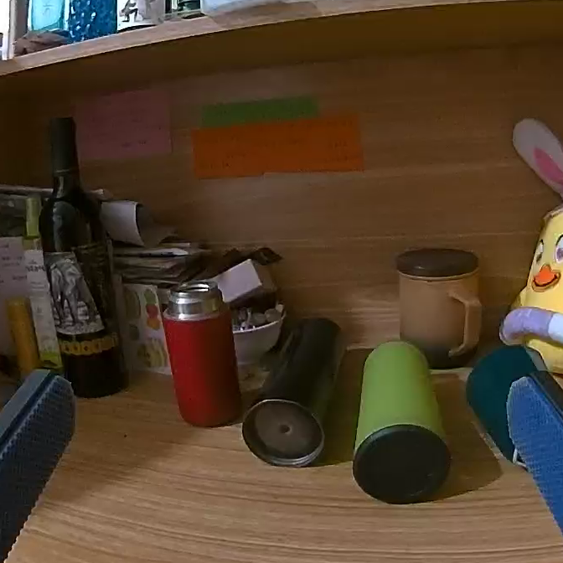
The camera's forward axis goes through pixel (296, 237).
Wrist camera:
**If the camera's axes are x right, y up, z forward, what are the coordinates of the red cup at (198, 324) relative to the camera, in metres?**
-0.076, -0.078, 0.432

